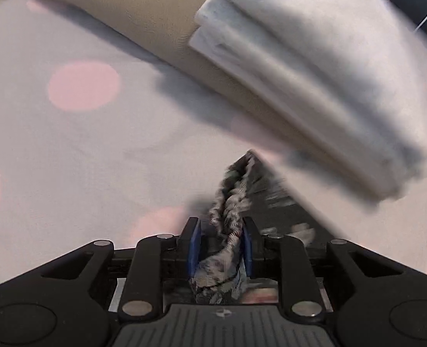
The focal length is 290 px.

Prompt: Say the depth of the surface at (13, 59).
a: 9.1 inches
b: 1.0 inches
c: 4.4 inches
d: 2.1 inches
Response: a

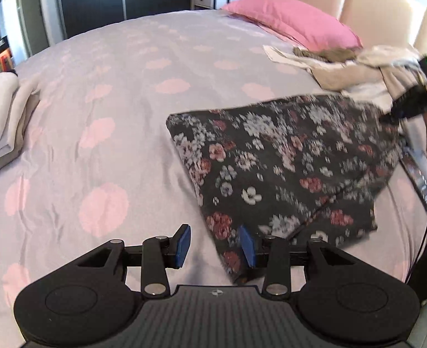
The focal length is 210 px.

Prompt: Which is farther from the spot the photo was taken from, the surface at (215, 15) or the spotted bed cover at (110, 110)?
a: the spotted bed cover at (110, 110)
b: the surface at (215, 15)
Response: b

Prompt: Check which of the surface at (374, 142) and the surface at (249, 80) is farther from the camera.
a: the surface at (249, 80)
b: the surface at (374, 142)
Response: a

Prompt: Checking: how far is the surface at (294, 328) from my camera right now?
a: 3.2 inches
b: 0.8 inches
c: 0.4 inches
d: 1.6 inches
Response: d

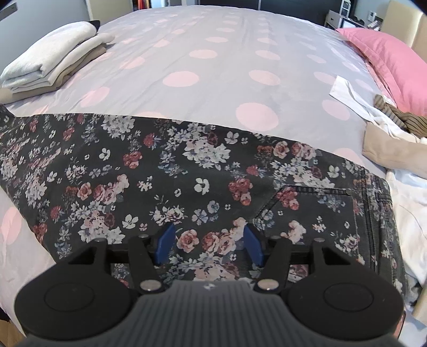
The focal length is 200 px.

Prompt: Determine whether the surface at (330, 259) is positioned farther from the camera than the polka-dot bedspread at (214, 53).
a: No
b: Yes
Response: a

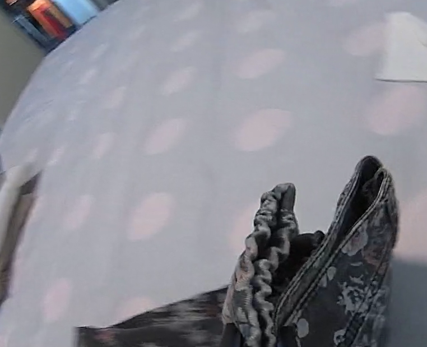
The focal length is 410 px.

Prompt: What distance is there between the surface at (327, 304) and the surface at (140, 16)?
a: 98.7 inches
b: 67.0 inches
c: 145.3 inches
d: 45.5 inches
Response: d

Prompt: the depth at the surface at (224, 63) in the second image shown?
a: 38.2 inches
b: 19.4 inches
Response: b

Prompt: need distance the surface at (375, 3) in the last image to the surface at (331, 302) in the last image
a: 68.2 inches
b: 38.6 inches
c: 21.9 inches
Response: c

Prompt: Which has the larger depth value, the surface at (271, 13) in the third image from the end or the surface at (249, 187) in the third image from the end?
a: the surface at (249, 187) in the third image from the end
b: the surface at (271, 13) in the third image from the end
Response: b

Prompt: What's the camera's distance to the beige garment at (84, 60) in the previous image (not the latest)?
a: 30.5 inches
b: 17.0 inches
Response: b

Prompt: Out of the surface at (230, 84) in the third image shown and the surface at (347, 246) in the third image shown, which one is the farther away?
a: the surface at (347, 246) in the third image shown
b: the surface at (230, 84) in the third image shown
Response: b

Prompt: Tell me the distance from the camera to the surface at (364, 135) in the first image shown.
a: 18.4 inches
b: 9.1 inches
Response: b

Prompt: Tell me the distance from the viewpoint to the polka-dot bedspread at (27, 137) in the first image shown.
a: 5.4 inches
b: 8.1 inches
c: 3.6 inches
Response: b

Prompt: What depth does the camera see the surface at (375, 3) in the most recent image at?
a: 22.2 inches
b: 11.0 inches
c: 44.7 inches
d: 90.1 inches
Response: a

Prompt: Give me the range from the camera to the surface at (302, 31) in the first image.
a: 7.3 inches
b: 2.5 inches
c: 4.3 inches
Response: a

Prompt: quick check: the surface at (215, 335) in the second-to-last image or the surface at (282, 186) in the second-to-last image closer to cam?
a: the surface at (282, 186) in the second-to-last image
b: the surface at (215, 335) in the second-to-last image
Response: b

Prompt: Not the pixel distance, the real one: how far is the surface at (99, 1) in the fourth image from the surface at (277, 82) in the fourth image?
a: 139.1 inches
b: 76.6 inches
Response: a

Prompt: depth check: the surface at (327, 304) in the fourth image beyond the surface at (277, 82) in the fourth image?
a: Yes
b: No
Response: b

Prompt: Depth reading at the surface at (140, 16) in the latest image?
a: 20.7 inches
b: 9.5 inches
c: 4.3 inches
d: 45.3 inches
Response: d

